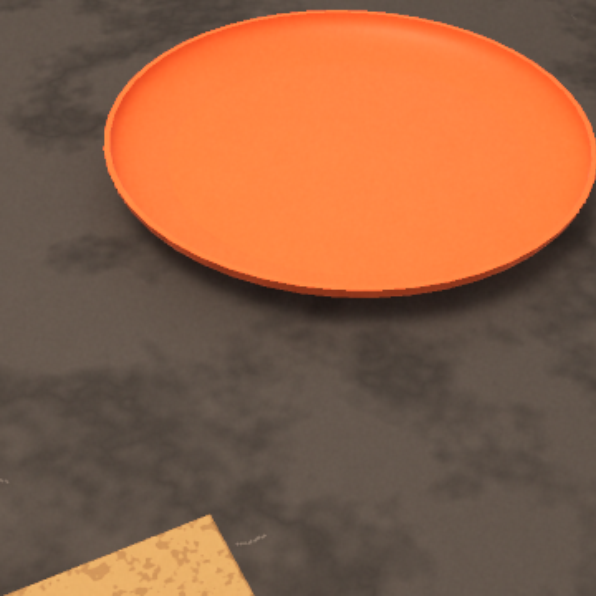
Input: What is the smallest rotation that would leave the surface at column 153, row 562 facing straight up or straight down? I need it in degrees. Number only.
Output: 0
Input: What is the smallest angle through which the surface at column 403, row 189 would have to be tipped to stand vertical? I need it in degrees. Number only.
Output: 90
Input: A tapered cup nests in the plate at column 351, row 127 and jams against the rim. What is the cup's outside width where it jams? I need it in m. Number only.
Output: 0.184
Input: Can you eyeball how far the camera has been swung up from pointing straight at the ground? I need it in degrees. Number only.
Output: 48
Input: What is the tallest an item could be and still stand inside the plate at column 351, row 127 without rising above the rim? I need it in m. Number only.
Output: 0.014
